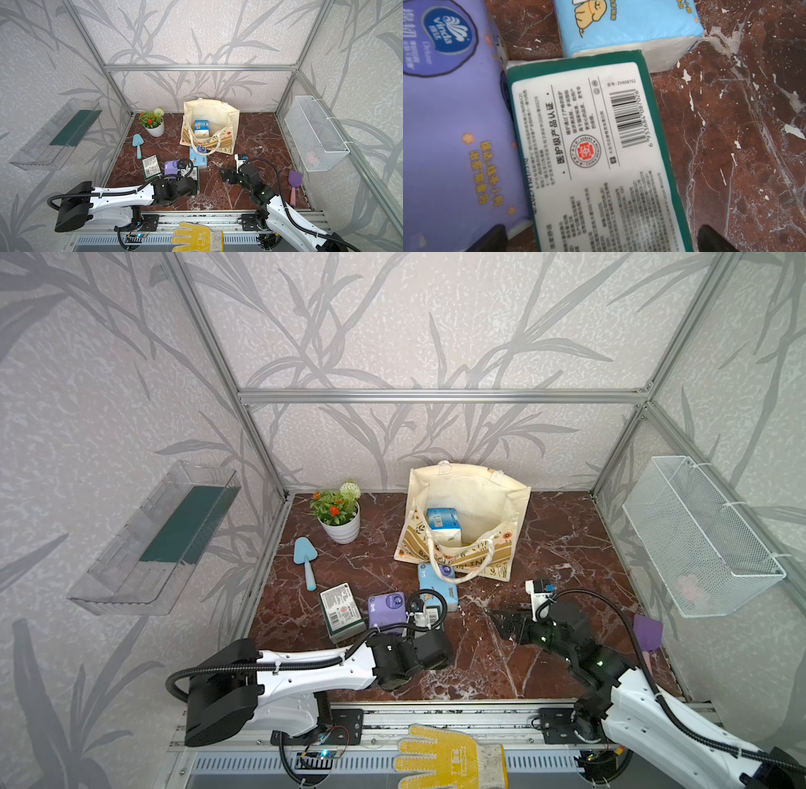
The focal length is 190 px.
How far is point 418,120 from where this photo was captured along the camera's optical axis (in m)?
0.092

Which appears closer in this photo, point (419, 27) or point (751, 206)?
point (419, 27)

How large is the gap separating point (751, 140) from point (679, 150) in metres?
0.083

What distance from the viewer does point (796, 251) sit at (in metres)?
0.181

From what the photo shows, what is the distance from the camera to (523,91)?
0.345 feet

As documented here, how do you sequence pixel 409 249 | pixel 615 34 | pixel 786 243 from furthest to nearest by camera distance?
pixel 786 243 > pixel 615 34 > pixel 409 249

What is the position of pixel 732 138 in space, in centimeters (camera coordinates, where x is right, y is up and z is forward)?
(12.8, -1.1, 19.1)

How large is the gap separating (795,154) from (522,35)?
0.298 metres

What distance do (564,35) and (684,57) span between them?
0.431ft

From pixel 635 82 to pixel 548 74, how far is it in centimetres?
5.3

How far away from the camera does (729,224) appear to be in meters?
0.175

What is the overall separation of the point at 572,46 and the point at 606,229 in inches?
4.09

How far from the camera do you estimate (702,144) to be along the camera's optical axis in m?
0.184

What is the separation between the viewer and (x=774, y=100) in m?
0.207

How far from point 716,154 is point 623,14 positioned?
0.486 feet

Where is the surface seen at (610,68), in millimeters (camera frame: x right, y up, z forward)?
(3, 34, 118)

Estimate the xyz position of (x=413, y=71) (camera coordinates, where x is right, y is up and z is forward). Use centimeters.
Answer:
(-9.6, 2.5, 9.5)

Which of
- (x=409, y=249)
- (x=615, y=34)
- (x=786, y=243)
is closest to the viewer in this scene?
(x=409, y=249)

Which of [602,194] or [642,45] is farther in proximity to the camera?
[642,45]

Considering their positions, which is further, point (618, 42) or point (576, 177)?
point (618, 42)

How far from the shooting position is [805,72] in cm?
22.2

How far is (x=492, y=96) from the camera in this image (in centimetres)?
10.4

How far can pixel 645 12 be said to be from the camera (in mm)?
126
